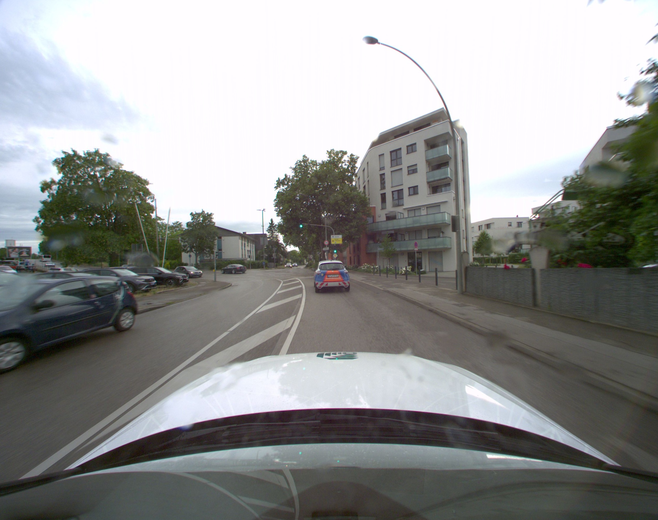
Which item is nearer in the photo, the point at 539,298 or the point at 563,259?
the point at 539,298

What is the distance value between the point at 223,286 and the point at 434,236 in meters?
25.7

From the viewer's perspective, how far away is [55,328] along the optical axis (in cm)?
476

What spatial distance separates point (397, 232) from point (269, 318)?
3013cm

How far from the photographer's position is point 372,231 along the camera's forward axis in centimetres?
3508

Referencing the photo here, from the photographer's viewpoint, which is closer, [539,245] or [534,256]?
[534,256]

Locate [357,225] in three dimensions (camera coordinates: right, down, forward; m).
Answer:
(3.32, -4.48, 34.09)

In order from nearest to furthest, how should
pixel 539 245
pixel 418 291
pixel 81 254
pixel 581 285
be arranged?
1. pixel 581 285
2. pixel 539 245
3. pixel 418 291
4. pixel 81 254

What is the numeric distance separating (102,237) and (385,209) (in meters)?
34.1

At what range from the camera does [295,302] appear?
922 centimetres

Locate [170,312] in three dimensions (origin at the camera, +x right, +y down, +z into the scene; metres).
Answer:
(-5.80, 1.89, 8.75)

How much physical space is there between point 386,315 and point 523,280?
4.07 m

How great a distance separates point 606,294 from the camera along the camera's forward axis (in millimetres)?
4983

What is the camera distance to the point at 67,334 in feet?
15.9

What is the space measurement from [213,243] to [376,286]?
50637 mm

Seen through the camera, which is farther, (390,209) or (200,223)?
(200,223)

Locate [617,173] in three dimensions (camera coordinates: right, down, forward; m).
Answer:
(6.45, -1.92, 5.59)

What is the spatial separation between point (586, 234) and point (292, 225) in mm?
28100

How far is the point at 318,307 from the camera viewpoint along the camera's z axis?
8.09 meters

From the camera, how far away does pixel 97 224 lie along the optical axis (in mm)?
28099

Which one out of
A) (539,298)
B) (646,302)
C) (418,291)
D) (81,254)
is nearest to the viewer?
(646,302)

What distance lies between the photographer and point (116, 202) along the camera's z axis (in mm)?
31557

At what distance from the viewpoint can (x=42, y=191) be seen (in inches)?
1045
